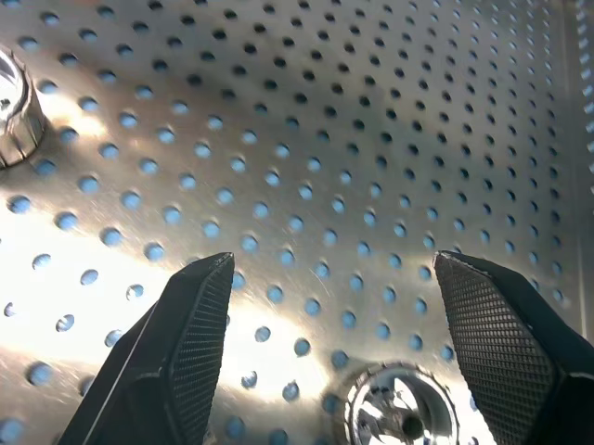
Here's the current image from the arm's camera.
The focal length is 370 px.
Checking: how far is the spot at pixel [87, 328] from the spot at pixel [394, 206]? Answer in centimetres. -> Roughly 16.1 centimeters in a straight line.
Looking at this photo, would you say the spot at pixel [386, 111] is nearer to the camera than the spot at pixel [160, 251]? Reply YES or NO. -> NO
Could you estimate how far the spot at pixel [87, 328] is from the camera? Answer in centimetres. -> Maybe 14.3 centimeters.
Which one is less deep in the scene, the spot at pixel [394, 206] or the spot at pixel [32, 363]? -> The nearer one is the spot at pixel [32, 363].
